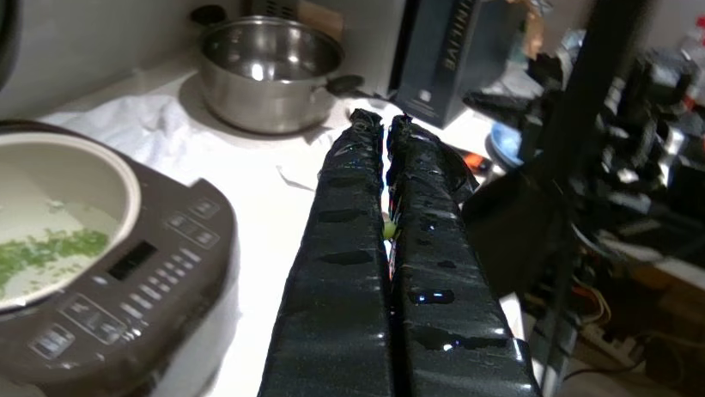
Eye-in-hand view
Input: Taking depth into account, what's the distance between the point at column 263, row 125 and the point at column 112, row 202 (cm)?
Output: roughly 38 cm
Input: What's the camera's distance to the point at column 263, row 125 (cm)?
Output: roughly 93 cm
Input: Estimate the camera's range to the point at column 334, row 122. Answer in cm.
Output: roughly 103 cm
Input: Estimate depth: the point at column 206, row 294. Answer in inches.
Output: roughly 17 in
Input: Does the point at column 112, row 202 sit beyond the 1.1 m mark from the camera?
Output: nope
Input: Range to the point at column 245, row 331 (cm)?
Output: roughly 63 cm
